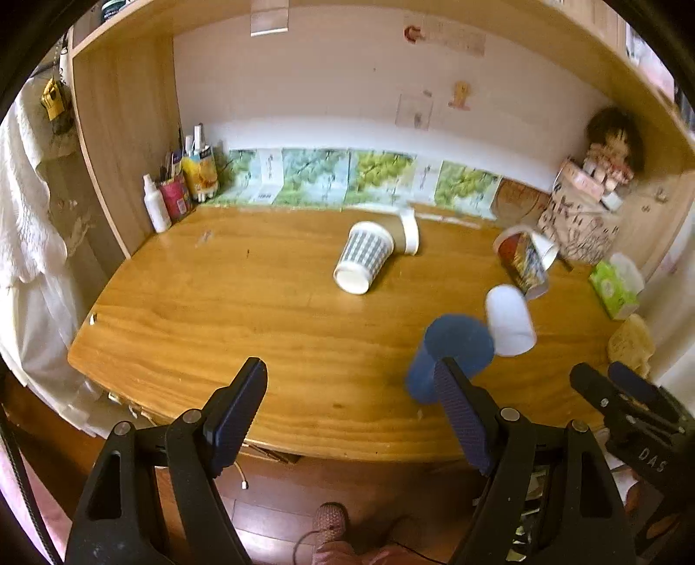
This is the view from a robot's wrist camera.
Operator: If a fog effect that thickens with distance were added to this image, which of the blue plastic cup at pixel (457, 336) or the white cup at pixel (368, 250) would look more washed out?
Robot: the white cup
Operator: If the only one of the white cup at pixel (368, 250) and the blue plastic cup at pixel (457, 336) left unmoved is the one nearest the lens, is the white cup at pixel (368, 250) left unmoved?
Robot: no
